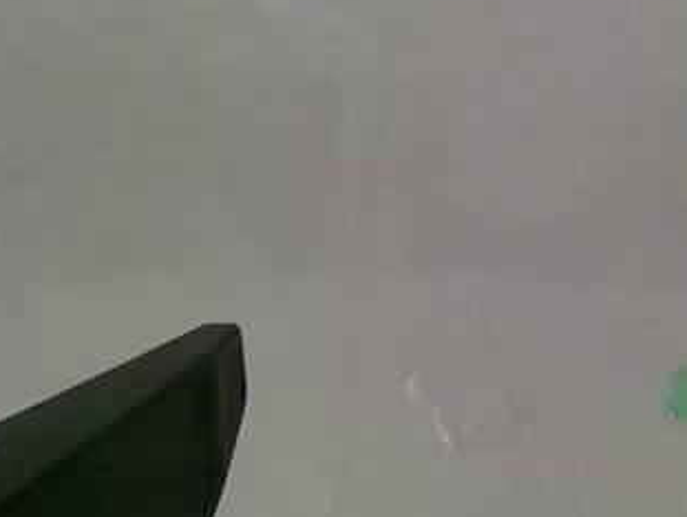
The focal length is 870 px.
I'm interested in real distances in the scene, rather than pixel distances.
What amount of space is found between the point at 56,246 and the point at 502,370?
0.571ft

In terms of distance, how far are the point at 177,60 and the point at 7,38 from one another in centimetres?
7.5

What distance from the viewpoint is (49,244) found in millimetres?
347

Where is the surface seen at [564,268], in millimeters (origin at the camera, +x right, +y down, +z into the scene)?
(81, 4, 307)

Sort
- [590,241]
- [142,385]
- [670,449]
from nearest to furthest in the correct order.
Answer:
[142,385]
[670,449]
[590,241]

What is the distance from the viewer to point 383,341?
0.310 meters

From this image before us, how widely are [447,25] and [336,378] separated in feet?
0.492

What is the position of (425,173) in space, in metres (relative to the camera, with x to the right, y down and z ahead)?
(0.032, -0.032, 0.329)

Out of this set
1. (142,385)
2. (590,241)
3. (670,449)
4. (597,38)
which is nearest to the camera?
(142,385)

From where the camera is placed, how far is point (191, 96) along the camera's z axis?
1.175 feet

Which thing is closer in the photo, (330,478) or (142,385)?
(142,385)

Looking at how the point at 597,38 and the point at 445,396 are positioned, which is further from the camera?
the point at 597,38

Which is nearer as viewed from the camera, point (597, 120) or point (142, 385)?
point (142, 385)

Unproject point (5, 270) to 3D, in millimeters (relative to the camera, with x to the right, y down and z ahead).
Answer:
(-124, 4, 347)

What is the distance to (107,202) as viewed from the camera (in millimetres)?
349

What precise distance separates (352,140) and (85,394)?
10.21 inches

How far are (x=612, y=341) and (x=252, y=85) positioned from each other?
17.4cm

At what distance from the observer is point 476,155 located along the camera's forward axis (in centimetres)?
32.8

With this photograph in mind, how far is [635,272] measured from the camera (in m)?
0.302

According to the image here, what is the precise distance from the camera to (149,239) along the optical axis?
0.340m

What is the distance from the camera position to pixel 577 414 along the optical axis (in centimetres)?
29.0

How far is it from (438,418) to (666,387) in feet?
0.260

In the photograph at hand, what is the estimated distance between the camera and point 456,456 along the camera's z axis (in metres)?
0.293
